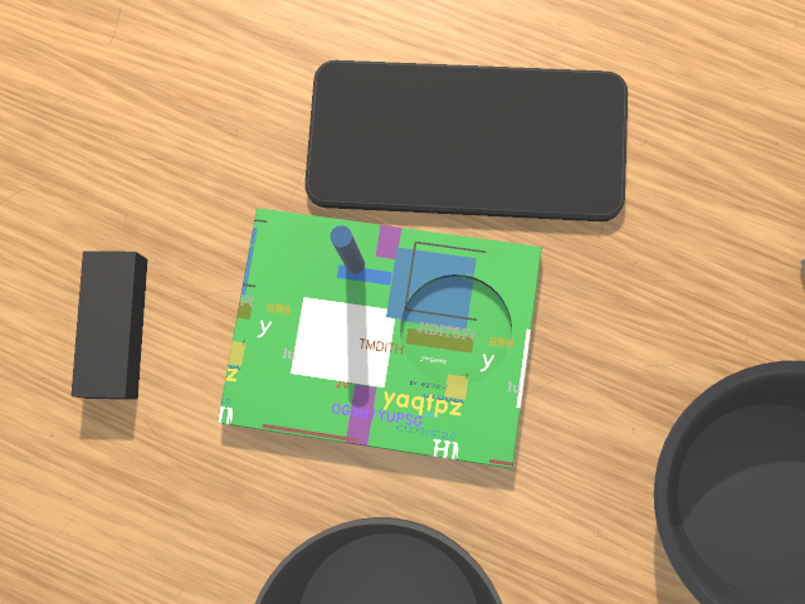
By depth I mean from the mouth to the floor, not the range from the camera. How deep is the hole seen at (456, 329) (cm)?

0.5

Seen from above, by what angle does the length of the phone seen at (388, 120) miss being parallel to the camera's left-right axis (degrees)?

4

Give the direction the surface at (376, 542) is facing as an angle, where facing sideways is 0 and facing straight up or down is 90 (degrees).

90

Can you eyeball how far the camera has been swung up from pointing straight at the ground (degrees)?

10

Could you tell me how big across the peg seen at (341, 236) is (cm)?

0.9

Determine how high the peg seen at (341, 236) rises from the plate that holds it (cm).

5.7

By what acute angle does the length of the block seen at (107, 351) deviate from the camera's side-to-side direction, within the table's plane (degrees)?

89

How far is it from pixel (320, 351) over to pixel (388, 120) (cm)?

11.6

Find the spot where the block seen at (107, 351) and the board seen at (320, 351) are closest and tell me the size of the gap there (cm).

4.2

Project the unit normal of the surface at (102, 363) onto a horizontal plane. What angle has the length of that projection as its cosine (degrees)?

90

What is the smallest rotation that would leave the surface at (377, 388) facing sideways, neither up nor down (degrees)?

90

